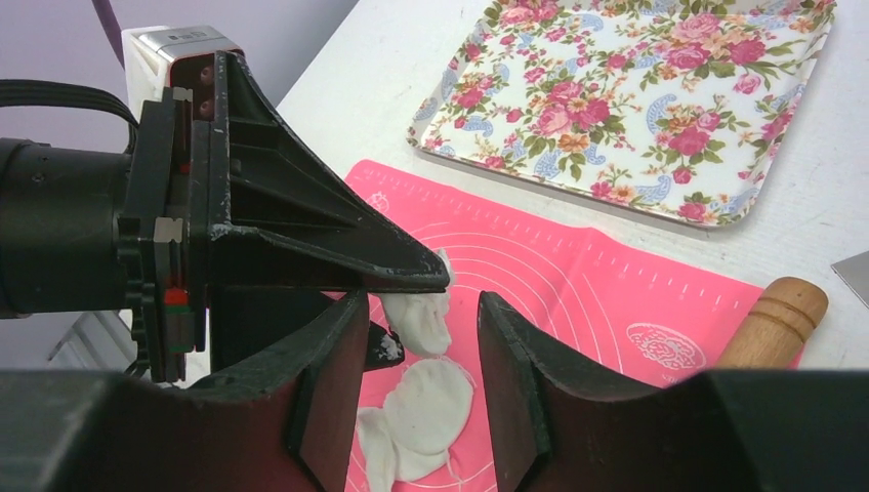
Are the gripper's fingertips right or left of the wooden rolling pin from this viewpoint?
left
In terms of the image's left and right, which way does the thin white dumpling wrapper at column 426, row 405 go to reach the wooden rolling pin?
right
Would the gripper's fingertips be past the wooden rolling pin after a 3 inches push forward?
yes
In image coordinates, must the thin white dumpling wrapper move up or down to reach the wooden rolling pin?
up
